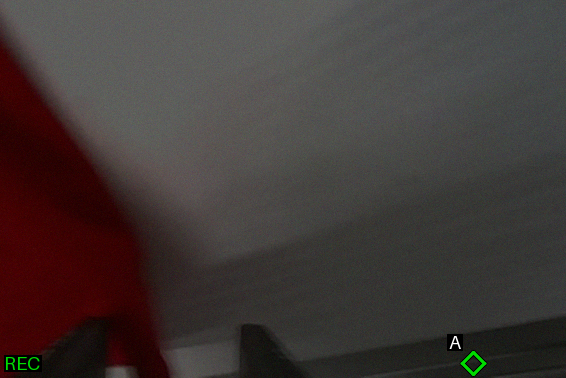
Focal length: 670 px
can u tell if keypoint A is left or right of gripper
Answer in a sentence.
Measured against the claw, keypoint A lies right.
